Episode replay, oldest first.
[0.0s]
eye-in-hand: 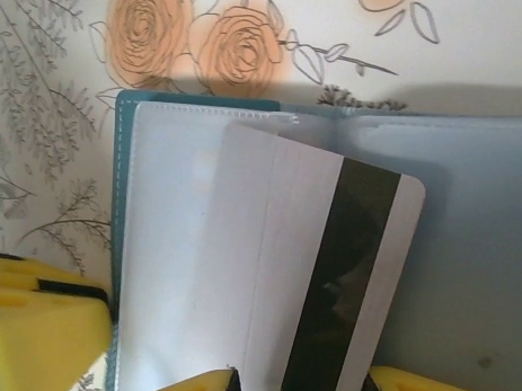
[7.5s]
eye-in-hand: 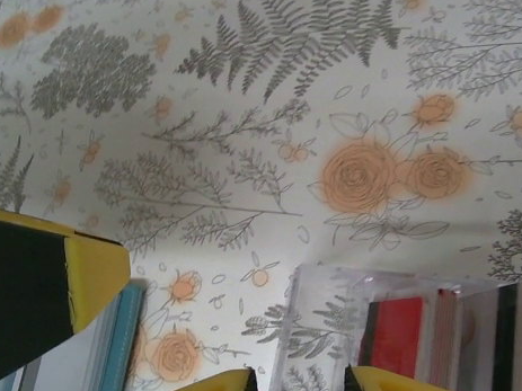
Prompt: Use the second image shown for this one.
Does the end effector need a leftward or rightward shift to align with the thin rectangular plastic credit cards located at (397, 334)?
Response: From what I can see, right.

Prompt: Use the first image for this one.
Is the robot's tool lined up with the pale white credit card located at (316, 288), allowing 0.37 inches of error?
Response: No.

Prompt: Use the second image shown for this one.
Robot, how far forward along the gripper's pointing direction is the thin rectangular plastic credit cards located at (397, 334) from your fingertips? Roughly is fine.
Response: 2 inches or so.

